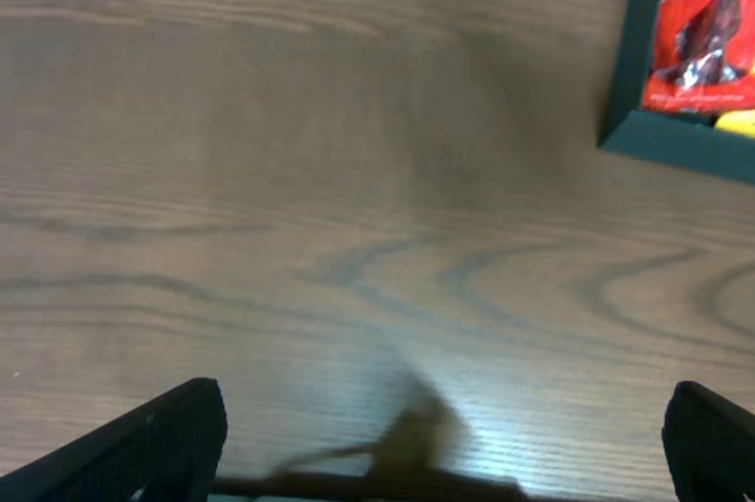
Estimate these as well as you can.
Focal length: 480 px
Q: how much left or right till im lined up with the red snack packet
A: 0.210 metres right
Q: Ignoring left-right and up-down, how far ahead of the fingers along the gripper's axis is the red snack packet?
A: approx. 0.325 metres
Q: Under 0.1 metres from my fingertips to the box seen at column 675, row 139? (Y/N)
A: N
